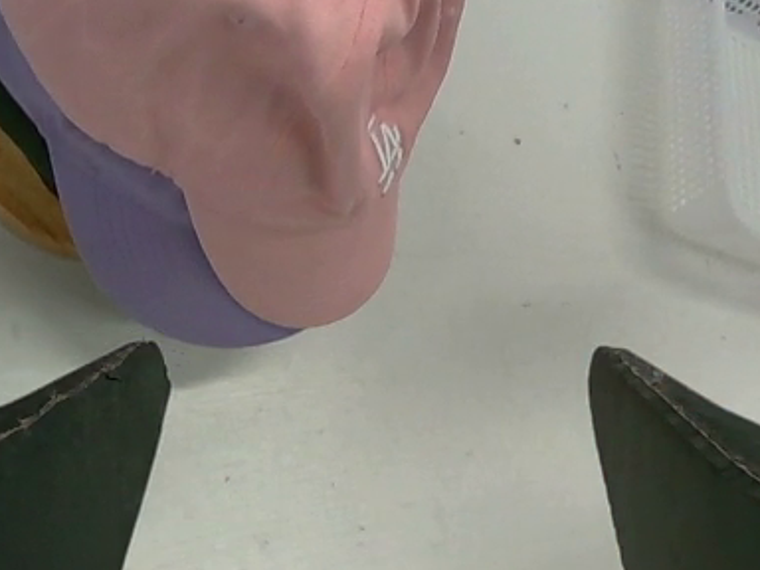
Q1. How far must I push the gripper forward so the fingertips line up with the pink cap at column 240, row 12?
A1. 12.5cm.

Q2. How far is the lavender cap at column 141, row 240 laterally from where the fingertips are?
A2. 11.0cm left.

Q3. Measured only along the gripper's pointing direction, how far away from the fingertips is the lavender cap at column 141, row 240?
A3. 14.6cm.

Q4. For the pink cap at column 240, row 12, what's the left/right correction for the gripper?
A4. 4.4cm left.

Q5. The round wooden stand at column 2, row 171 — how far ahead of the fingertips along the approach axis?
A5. 23.9cm.

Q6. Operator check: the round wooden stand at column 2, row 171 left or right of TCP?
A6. Left.

